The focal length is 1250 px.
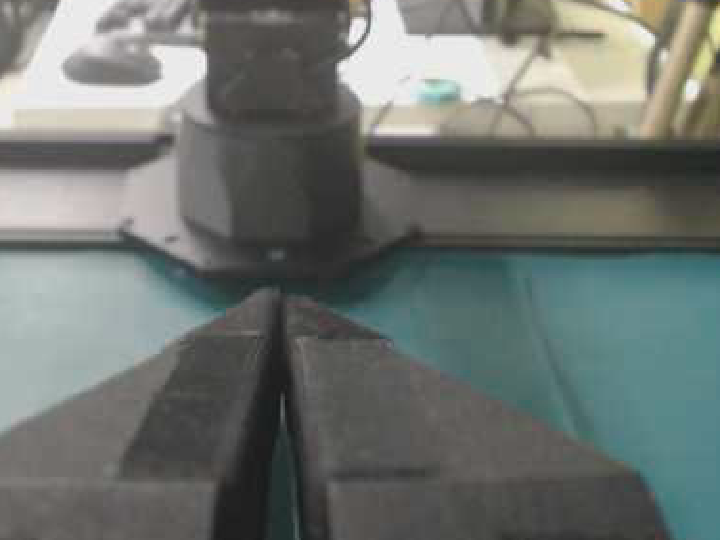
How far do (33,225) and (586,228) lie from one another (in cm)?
35.3

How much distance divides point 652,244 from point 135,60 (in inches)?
25.87

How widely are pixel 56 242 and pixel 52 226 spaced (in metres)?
0.033

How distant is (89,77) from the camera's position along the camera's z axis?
1243 mm

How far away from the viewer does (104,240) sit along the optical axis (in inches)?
29.69

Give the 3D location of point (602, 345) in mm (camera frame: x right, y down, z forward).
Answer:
(130, 41, 679)

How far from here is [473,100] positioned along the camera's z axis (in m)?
1.335

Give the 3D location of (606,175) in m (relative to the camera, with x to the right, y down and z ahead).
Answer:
(0.169, -0.065, 0.870)

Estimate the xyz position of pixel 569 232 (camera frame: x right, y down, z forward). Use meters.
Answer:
(0.131, -0.023, 0.788)

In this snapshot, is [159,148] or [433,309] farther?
[159,148]

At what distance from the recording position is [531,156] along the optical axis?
0.874 meters

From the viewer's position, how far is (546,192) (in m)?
0.845

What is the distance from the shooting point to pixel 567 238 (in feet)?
2.552

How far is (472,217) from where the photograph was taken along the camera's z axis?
0.811 meters

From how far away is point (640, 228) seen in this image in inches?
31.61

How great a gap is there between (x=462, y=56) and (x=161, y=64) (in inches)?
14.79

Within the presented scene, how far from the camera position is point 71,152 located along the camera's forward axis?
873 millimetres

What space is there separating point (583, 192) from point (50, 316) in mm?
368

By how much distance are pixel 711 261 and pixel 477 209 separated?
0.493ft
